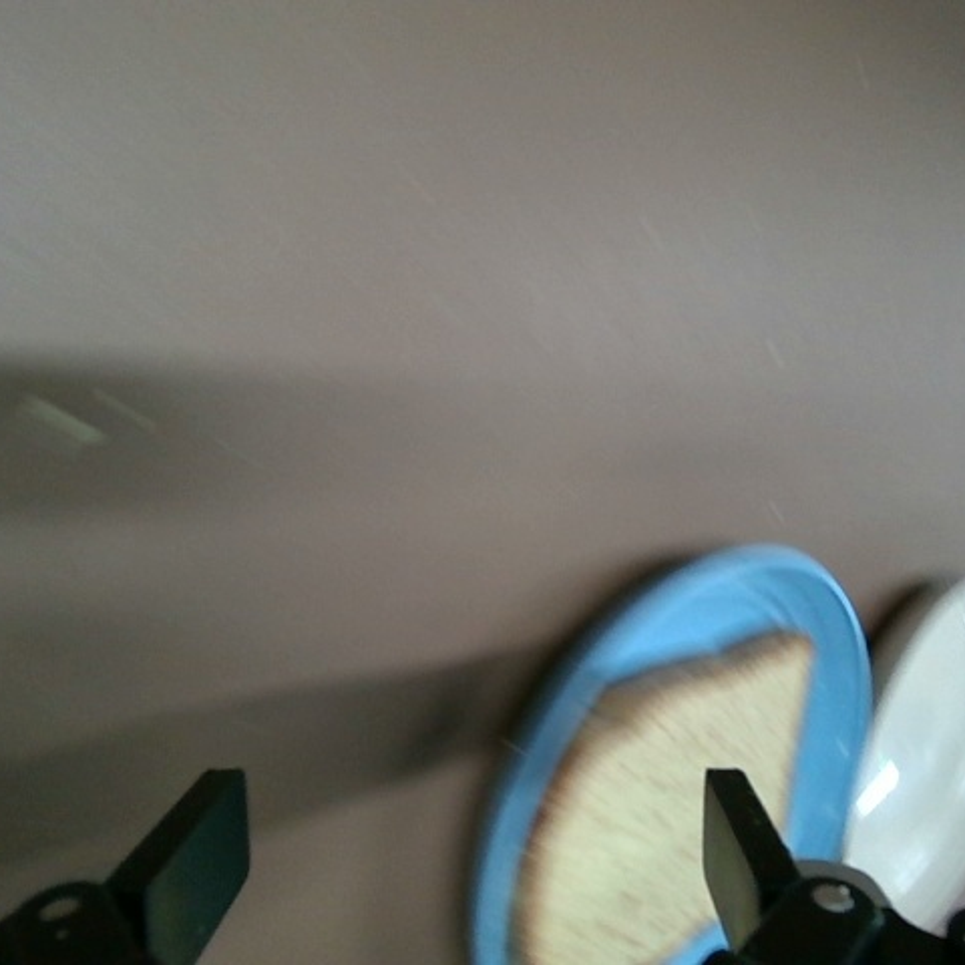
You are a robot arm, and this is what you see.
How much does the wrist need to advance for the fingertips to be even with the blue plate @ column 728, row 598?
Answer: 12.0 cm
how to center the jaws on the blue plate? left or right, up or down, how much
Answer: right 8.3 cm, up 1.3 cm
